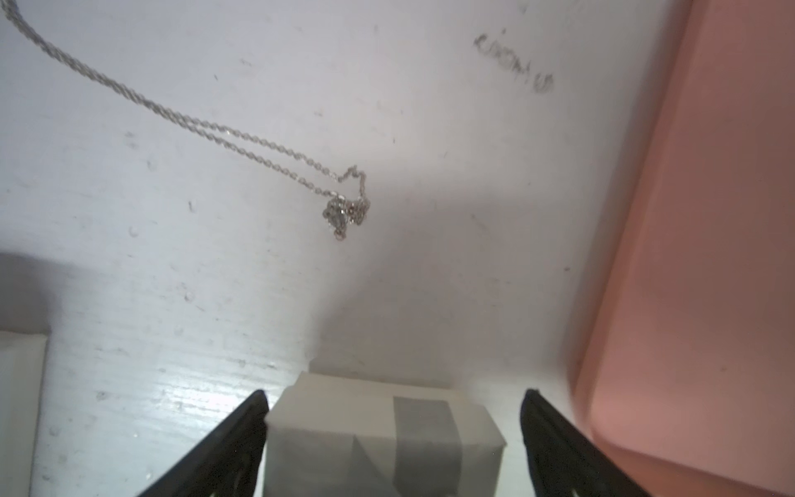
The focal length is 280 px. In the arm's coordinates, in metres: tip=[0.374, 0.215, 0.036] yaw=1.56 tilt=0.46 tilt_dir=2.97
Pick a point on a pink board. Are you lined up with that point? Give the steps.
Pink board: pixel (709, 214)
Going straight down, the gripper lands at: (397, 404)
Offset right in the image ≈ 0.141 m
Offset up in the image ≈ 0.065 m
Image right, in the arm's axes = (cos(yaw), sin(yaw)) = (cos(1.56), sin(1.56)) = (0.011, 1.000)
Image up, in the arm's axes = (-sin(yaw), cos(yaw)) = (-1.000, 0.011)
Move = offset right · image right + offset up · image up = 0.141 · (0.011, 1.000) + 0.065 · (-1.000, 0.011) = (-0.063, 0.142) m
Goal = tip + move = (0.374, 0.215) + (-0.063, 0.142) = (0.311, 0.357) m
Distance to move = √((-0.063)² + 0.142²) = 0.155 m
Lined up (within 0.02 m)? 0.155 ≥ 0.02, so no
